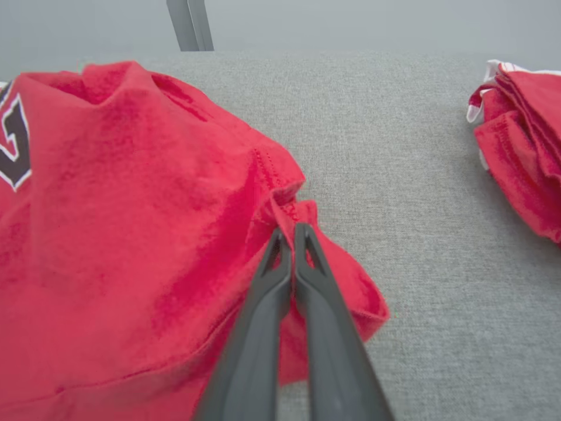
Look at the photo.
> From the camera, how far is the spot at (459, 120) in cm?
Somewhere near 22.3 centimeters.
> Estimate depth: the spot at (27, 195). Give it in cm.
The camera is 14.0 centimeters from the spot at (27, 195).
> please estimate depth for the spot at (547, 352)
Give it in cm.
Somewhere near 12.2 centimeters.
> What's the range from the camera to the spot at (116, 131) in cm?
Approximately 13.2 centimeters.
